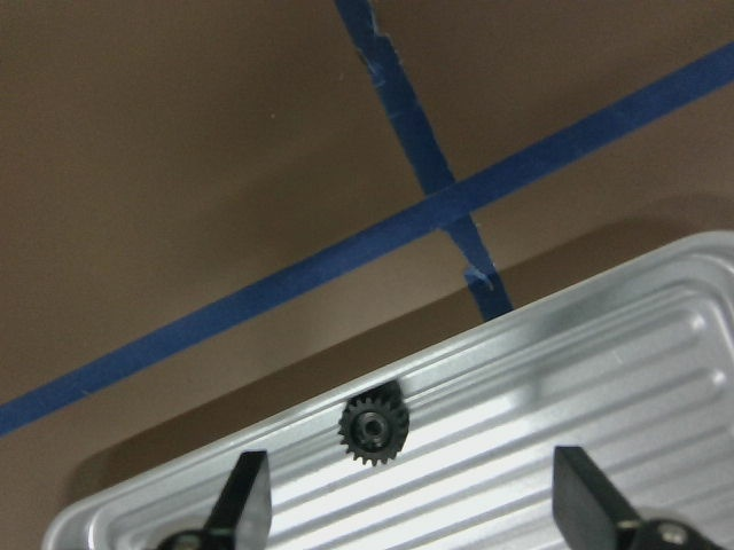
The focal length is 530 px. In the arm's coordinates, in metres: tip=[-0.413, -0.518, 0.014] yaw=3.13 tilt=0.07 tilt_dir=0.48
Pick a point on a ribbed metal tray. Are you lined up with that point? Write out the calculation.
Ribbed metal tray: at (615, 366)
Spot straight below the gripper: (408, 443)
Gap right in the image ~ 0.064 m
Gap up in the image ~ 0.027 m
Image right, in the arm's axes = (cos(yaw), sin(yaw)) = (cos(3.13), sin(3.13)) = (-1.000, 0.012)
Image up, in the arm's axes = (-sin(yaw), cos(yaw)) = (-0.012, -1.000)
Move = gap right * image right + gap up * image up = 0.064 * (-1.000, 0.012) + 0.027 * (-0.012, -1.000) = (-0.064, -0.026) m
Goal = tip + move = (-0.413, -0.518) + (-0.064, -0.026) = (-0.477, -0.544) m
Length of the move = sqrt((-0.064)**2 + (-0.026)**2) = 0.069 m
Lined up (within 0.02 m)? 0.069 >= 0.02, so no
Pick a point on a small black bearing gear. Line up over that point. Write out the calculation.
Small black bearing gear: at (375, 418)
Spot straight below the gripper: (408, 443)
Gap right in the image ~ -0.010 m
Gap up in the image ~ 0.012 m
Image right, in the arm's axes = (cos(yaw), sin(yaw)) = (cos(3.13), sin(3.13)) = (-1.000, 0.012)
Image up, in the arm's axes = (-sin(yaw), cos(yaw)) = (-0.012, -1.000)
Move = gap right * image right + gap up * image up = -0.010 * (-1.000, 0.012) + 0.012 * (-0.012, -1.000) = (0.010, -0.012) m
Goal = tip + move = (-0.413, -0.518) + (0.010, -0.012) = (-0.403, -0.530) m
Length of the move = sqrt(0.010**2 + (-0.012)**2) = 0.016 m
Lined up to begin with (within 0.02 m)? 0.016 < 0.02, so yes
